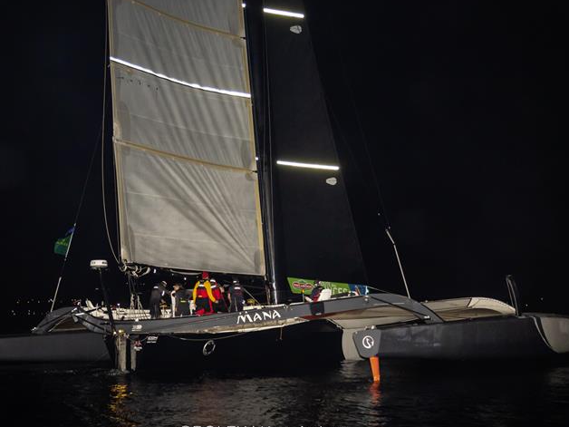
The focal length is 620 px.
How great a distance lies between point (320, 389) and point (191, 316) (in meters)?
3.26

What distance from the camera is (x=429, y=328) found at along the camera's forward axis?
13.4 meters

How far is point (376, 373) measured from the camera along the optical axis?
13.8 meters

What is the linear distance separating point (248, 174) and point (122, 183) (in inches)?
139

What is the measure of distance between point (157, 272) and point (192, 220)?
1.70 meters

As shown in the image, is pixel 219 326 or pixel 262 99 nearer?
pixel 219 326

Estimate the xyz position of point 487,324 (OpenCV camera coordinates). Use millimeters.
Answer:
(4386, 2385, 13612)

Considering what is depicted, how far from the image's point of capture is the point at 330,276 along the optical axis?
657 inches

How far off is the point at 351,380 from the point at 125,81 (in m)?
9.75

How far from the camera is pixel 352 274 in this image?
54.8 ft

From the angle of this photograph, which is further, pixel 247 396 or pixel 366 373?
pixel 366 373

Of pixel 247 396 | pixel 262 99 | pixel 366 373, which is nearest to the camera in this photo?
pixel 247 396

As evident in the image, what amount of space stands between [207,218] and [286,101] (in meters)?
4.50

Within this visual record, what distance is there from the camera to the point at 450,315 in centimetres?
1742

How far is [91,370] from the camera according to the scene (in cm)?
1756

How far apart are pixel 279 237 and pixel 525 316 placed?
22.2 feet

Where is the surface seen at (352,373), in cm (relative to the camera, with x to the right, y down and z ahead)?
(173, 405, 1591)

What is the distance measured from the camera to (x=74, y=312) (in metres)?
15.5

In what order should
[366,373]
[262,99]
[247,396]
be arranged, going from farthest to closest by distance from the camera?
[262,99], [366,373], [247,396]

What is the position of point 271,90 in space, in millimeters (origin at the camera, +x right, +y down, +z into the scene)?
(-399, -3730, 18753)

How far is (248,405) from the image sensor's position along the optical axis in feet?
37.0

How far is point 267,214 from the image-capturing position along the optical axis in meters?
17.6
